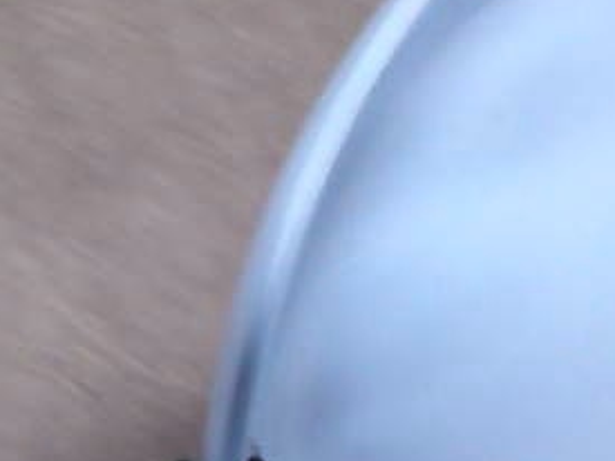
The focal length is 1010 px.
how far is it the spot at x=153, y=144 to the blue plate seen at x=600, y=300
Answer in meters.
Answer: roughly 0.092 meters
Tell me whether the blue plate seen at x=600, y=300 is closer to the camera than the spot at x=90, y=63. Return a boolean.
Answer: true
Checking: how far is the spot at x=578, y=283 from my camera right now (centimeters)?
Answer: Somewhere near 16.1 centimeters.
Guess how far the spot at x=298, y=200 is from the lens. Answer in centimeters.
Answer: It's 11.4 centimeters away.
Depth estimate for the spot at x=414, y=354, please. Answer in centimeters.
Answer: Roughly 14.6 centimeters from the viewpoint.
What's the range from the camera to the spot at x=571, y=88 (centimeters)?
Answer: About 15.4 centimeters from the camera.
